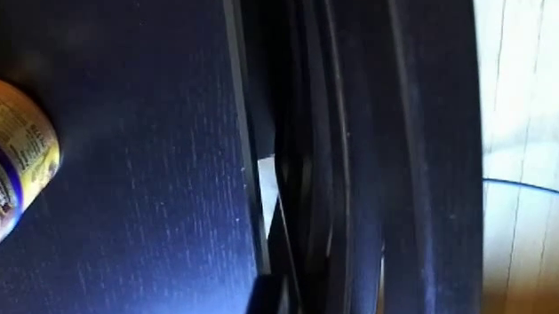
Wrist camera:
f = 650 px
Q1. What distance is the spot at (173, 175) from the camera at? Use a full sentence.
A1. From the lens, the spot at (173, 175) is about 43.1 centimeters away.

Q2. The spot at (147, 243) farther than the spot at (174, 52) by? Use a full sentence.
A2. Relative to the spot at (174, 52), the spot at (147, 243) is further back by 6.5 centimeters.

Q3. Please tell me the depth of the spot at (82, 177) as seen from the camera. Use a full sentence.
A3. From the viewpoint of this photo, the spot at (82, 177) is 44.2 centimeters away.

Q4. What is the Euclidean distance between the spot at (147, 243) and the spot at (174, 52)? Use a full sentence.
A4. A straight line from the spot at (147, 243) to the spot at (174, 52) would be 14.0 centimeters long.

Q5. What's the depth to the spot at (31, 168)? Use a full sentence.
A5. Relative to the camera, the spot at (31, 168) sits at a depth of 39.8 centimeters.

